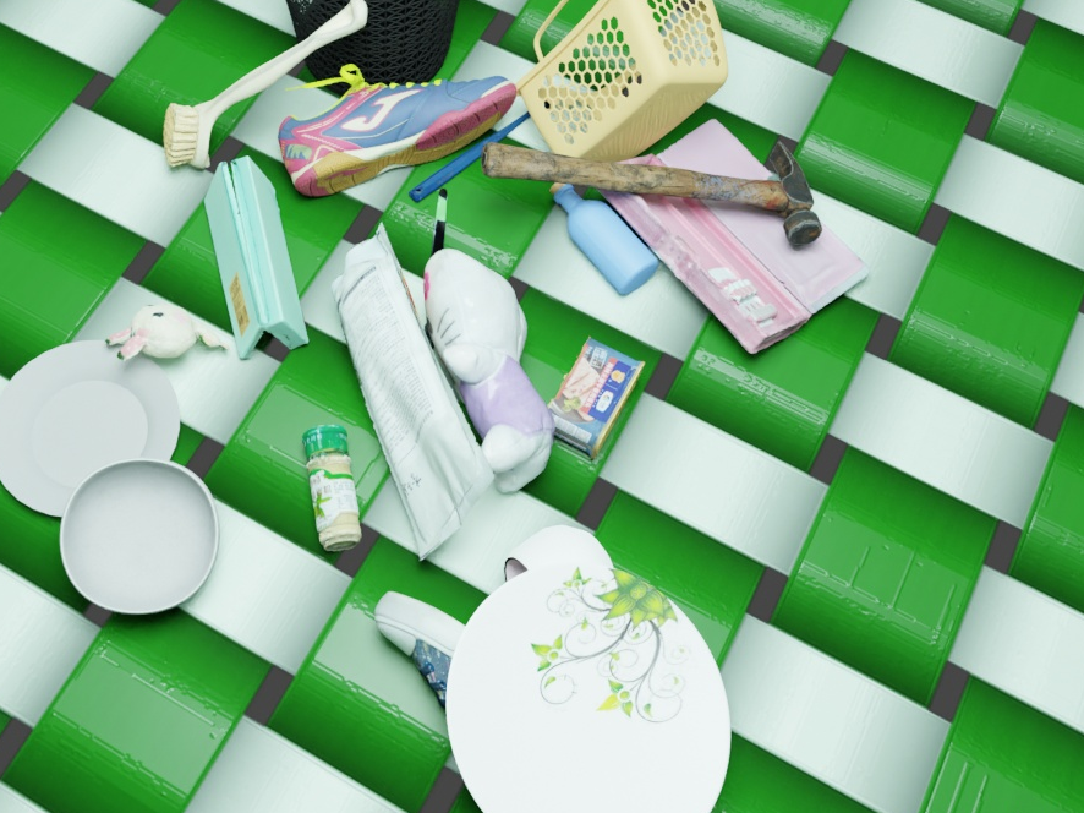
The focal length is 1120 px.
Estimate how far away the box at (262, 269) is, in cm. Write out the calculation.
Edge pixels: (246, 155), (290, 348)
Physical size: about 19.1 cm
Size in pixels = sqrt((290 - 246)^2 + (348 - 155)^2) = 198 px
Distance = focal length * physical size / size in pixels = 1120 * 19.1 / 198 = 108.0 cm
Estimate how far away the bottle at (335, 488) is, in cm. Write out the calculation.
Edge pixels: (322, 425), (342, 551)
Physical size: about 11.4 cm
Size in pixels = sqrt((342 - 322)^2 + (551 - 425)^2) = 128 px
Distance = focal length * physical size / size in pixels = 1120 * 11.4 / 128 = 99.8 cm
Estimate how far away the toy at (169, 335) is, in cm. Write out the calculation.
Edge pixels: (105, 340), (230, 336)
Physical size: about 11.7 cm
Size in pixels = sqrt((230 - 105)^2 + (340 - 336)^2) = 125 px
Distance = focal length * physical size / size in pixels = 1120 * 11.7 / 125 = 104.8 cm
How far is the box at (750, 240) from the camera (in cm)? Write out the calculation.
Edge pixels: (628, 159), (792, 334)
Physical size: about 23.6 cm
Size in pixels = sqrt((792 - 628)^2 + (334 - 159)^2) = 240 px
Distance = focal length * physical size / size in pixels = 1120 * 23.6 / 240 = 110.1 cm
